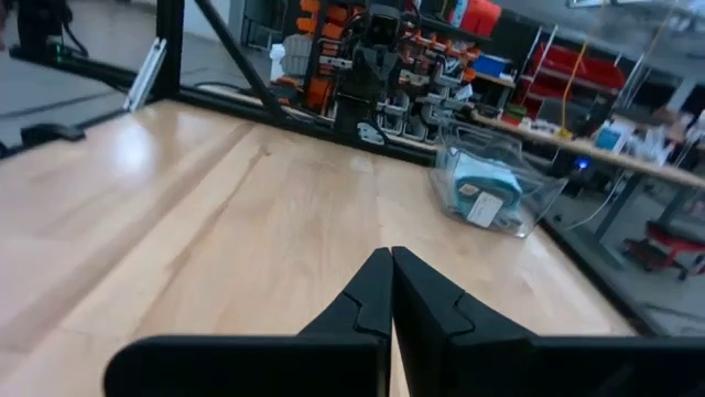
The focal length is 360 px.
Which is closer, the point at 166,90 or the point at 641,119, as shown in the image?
the point at 166,90

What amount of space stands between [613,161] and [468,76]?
3.750ft

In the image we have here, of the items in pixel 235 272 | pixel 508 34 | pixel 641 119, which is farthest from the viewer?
pixel 508 34

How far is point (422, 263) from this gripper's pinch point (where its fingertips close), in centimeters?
1.9

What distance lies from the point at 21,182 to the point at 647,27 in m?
5.897

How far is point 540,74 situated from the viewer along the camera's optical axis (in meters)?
4.544

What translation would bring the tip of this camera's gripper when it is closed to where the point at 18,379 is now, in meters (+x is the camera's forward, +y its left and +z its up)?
(0.091, 0.200, -0.082)

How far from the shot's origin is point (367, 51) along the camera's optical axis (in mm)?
557

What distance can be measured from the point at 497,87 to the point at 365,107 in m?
4.383

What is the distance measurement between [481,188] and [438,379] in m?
0.502

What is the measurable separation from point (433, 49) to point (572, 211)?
7.189 feet

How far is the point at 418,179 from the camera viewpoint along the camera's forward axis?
680 mm

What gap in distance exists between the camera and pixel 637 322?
414 mm

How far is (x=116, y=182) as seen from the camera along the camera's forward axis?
399 mm

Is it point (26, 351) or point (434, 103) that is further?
point (434, 103)

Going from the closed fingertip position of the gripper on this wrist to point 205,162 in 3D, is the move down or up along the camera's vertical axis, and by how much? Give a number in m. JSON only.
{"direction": "up", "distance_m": 0.074}

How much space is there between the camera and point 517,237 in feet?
1.841

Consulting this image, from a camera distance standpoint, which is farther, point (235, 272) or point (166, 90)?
point (166, 90)

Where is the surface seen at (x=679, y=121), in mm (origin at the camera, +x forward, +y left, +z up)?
(3024, -2794, 686)

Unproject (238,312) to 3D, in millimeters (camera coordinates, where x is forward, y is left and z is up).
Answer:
(284, 92, -89)

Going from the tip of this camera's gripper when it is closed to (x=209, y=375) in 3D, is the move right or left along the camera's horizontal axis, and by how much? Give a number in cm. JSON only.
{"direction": "left", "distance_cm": 2.5}

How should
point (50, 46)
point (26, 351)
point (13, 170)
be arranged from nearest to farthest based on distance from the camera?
point (26, 351) → point (13, 170) → point (50, 46)

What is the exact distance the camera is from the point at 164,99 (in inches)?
27.53

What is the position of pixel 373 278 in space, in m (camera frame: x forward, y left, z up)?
(0.081, -0.005, -0.017)

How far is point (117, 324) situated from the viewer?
245mm

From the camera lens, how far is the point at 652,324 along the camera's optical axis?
0.407m

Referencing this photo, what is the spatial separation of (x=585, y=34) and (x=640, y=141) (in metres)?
2.626
